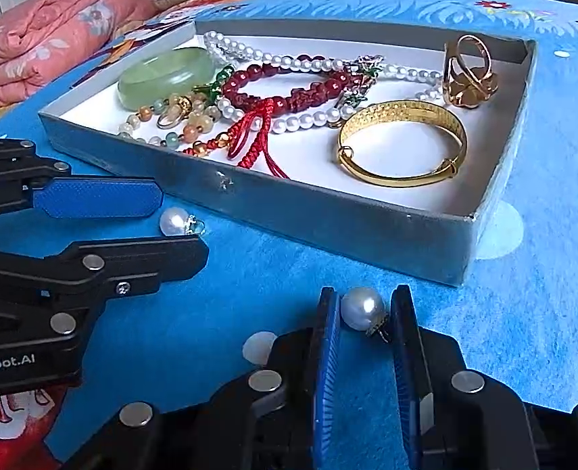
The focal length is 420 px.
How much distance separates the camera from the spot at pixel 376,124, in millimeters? roughly 207 mm
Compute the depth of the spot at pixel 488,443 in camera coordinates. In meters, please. roughly 0.059 m
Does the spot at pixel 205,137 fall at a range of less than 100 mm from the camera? no
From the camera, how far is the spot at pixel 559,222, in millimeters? roughly 140 mm
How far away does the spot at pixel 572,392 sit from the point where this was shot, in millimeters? roughly 94 mm
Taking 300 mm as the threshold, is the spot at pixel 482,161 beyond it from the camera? no
